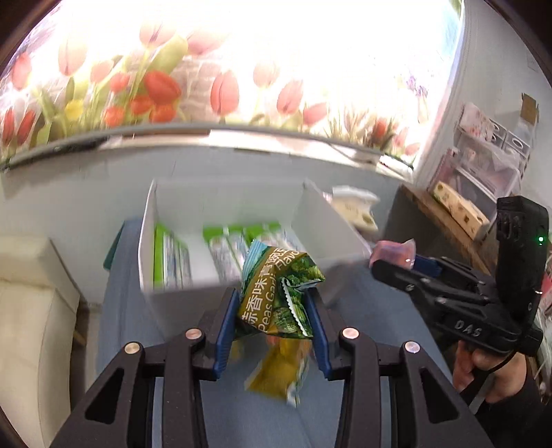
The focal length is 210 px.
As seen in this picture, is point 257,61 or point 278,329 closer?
point 278,329

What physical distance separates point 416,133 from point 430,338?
2.258 feet

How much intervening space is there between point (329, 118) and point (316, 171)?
15.3 centimetres

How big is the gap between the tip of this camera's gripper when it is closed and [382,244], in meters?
0.109

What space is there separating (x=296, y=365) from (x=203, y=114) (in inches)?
18.06

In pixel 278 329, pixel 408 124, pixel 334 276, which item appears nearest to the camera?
pixel 278 329

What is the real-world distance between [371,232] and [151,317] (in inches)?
17.07

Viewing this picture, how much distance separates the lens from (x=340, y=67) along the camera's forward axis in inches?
14.13

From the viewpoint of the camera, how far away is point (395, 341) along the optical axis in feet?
0.980

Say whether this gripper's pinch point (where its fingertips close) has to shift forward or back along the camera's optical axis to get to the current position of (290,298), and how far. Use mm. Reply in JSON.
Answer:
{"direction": "back", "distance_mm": 26}

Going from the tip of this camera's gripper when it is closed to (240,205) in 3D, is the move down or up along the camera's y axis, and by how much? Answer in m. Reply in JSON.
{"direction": "up", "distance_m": 0.094}

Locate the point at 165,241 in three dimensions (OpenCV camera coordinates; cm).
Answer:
(-15.9, 0.5, 28.9)

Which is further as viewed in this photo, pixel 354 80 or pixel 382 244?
pixel 354 80

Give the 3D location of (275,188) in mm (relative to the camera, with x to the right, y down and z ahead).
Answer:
(6, -92, 386)

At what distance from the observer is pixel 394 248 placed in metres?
0.167

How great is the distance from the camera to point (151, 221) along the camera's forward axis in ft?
0.874

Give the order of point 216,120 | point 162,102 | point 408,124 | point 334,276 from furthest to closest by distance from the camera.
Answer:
point 408,124
point 216,120
point 162,102
point 334,276

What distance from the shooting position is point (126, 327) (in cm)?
22.1

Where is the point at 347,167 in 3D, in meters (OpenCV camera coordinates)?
(0.217, -0.206, 0.566)

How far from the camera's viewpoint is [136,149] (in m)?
0.374

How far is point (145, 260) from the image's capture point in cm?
19.7

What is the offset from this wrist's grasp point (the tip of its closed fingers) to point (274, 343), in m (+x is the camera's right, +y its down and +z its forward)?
(0.003, 0.104, 0.126)

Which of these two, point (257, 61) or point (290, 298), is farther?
point (257, 61)

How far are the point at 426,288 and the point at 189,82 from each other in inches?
18.29

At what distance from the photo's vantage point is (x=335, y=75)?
1.226ft

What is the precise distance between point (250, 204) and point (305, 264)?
290 mm

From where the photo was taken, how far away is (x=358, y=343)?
0.067 m
